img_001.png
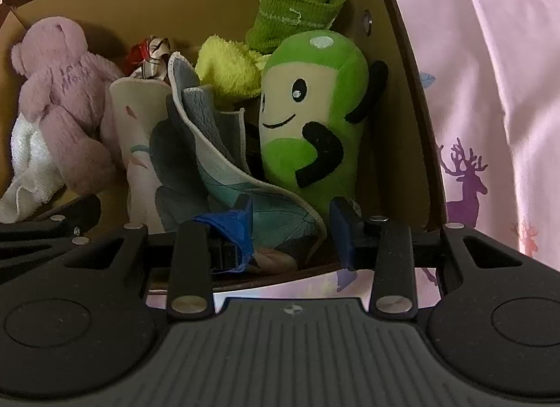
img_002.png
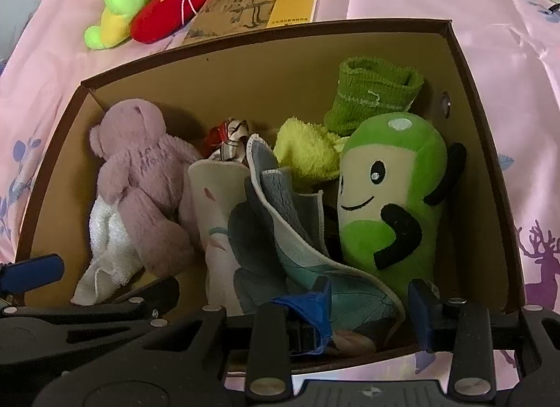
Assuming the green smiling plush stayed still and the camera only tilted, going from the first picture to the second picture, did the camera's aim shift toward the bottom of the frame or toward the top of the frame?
toward the top of the frame
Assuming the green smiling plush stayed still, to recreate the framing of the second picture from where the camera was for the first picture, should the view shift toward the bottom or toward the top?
toward the top
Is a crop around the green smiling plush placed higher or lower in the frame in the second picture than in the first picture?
lower
